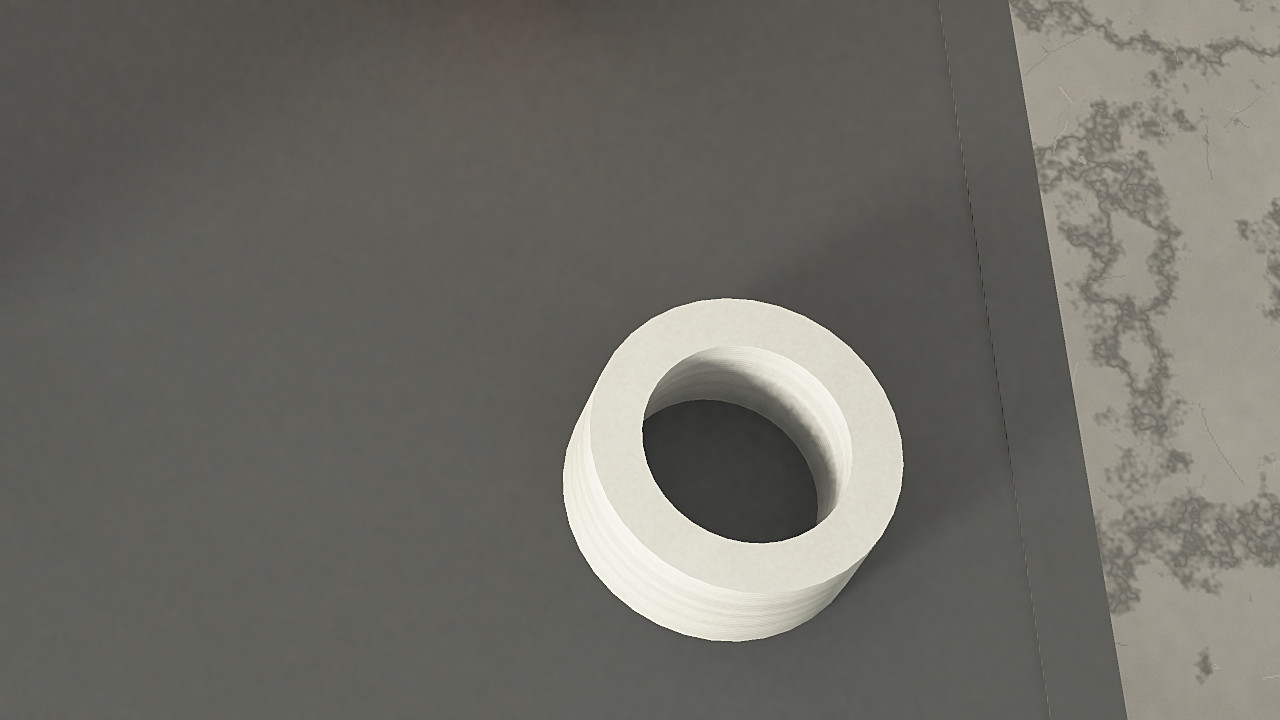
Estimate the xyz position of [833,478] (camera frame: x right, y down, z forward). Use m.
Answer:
(0.029, 0.018, 0.524)

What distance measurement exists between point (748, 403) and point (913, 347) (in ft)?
0.100

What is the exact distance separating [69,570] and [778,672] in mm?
105

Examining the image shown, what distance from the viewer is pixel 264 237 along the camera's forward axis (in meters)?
0.531

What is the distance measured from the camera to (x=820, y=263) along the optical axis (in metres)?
0.551

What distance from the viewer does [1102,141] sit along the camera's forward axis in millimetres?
1079

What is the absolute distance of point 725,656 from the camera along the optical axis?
517mm

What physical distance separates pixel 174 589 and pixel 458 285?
0.068m

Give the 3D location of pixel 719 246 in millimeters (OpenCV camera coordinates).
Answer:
(13, -18, 548)

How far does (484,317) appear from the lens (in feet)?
1.749

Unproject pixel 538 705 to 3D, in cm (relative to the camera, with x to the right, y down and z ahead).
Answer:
(-1.5, 5.0, 50.7)

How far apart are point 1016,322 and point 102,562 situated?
0.151 metres

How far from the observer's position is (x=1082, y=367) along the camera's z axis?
104.1cm

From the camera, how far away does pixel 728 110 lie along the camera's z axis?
0.560 meters

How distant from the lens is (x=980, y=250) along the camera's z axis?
0.558m

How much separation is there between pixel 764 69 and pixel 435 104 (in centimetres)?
5.5

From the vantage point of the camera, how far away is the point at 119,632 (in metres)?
0.498

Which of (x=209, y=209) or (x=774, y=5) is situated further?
(x=774, y=5)

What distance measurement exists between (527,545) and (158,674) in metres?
0.059

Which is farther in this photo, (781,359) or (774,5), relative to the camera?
(774,5)
